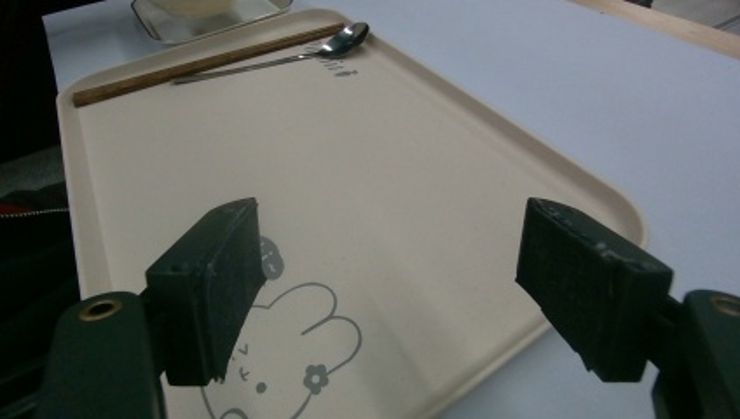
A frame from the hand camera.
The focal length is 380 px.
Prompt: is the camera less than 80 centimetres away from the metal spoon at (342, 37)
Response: yep

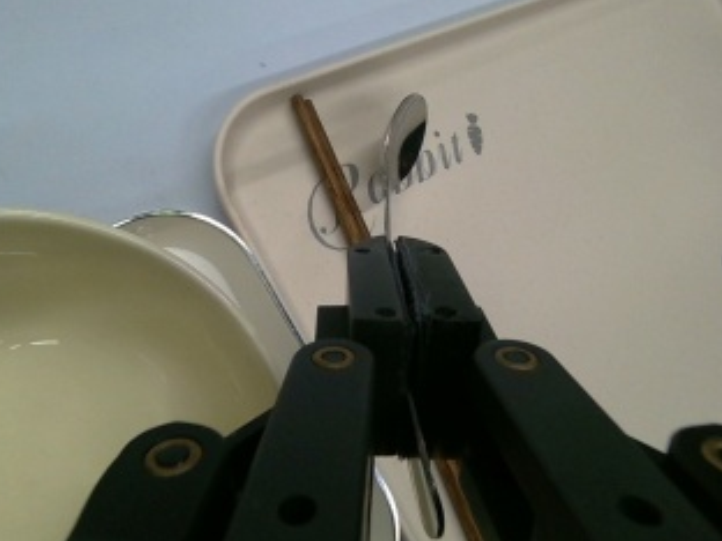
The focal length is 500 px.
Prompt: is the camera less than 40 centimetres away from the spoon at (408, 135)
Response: yep

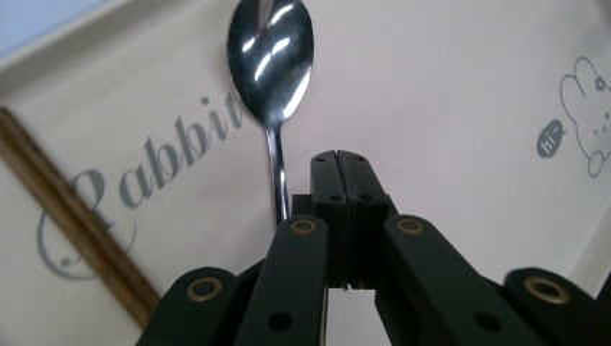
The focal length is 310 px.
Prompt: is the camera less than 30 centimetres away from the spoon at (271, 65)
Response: yep

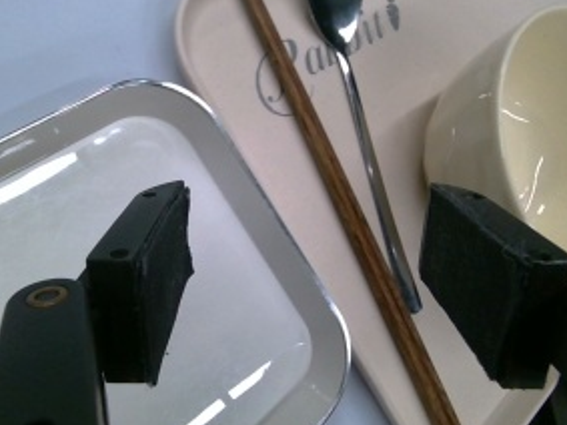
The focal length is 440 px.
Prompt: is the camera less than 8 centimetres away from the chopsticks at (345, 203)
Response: nope

